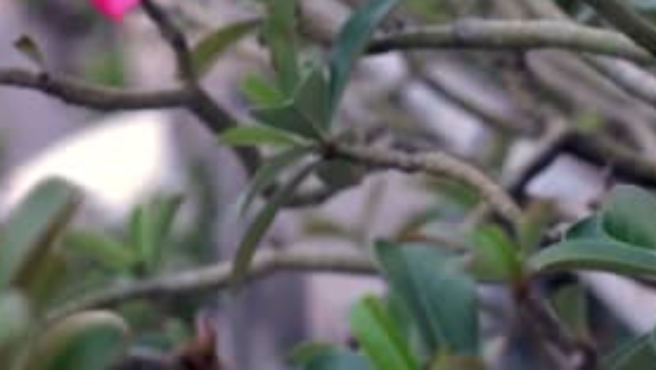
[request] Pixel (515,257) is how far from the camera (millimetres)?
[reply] 834mm
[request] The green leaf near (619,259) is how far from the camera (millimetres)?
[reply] 721mm
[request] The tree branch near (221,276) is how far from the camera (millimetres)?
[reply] 958mm
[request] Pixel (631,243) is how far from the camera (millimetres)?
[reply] 730mm
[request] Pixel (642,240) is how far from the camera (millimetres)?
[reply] 728mm
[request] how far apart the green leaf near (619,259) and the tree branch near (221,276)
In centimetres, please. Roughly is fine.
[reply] 26cm
